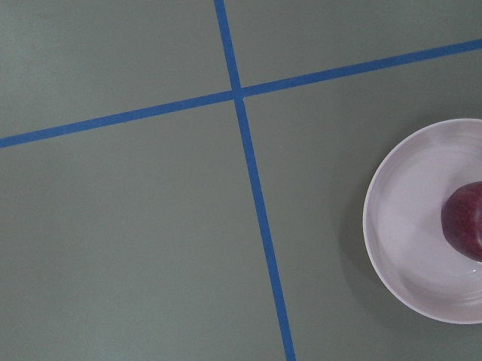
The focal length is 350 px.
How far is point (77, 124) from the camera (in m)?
0.374
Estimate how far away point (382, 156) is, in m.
0.366
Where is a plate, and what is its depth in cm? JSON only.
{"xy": [402, 226], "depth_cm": 35.9}
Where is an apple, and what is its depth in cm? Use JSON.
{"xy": [465, 226], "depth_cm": 30.7}
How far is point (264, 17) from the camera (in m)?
0.368
